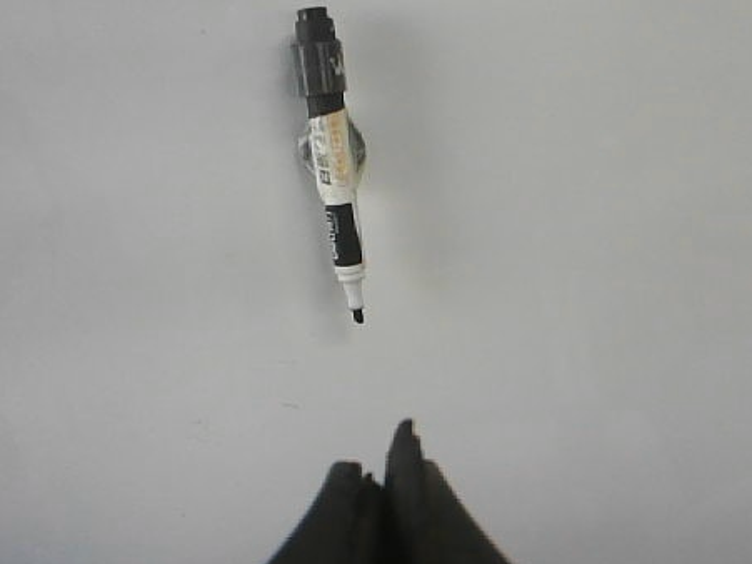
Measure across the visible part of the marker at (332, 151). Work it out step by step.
Real span ≈ 13.4 cm
Endpoints: (311, 9), (358, 323)
Span in pixels = √((358 - 311)² + (323 - 9)²) = 317 px
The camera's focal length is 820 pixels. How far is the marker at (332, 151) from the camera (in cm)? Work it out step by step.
Distance from the camera = focal length × real span / span in pixels = 820 × 13.4 / 317 = 34.7 cm
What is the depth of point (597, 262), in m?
0.401
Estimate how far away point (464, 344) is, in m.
0.410
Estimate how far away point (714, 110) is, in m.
0.381
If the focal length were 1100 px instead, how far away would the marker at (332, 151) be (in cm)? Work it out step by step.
Distance from the camera = focal length × real span / span in pixels = 1100 × 13.4 / 317 = 46.5 cm
